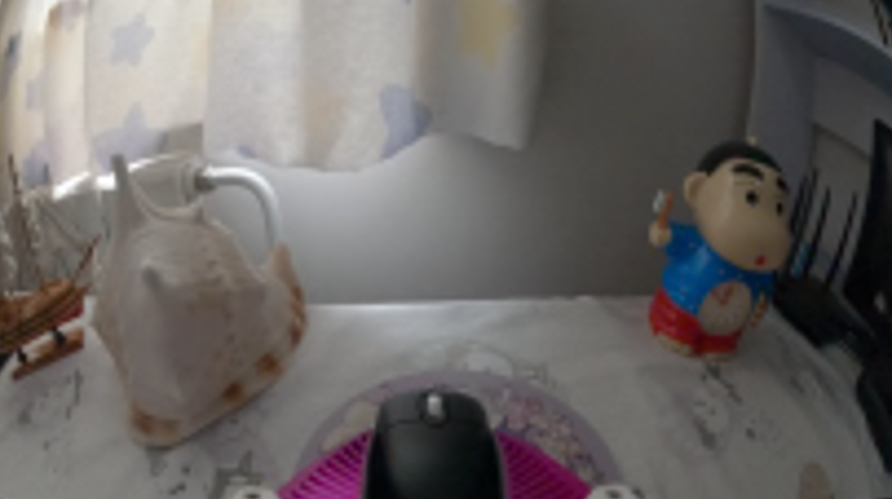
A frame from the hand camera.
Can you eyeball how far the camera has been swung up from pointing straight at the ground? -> 62 deg.
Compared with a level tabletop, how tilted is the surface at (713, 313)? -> 86 deg.
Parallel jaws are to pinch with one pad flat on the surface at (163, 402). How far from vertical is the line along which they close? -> 82 deg.
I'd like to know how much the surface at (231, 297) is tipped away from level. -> 82 deg.
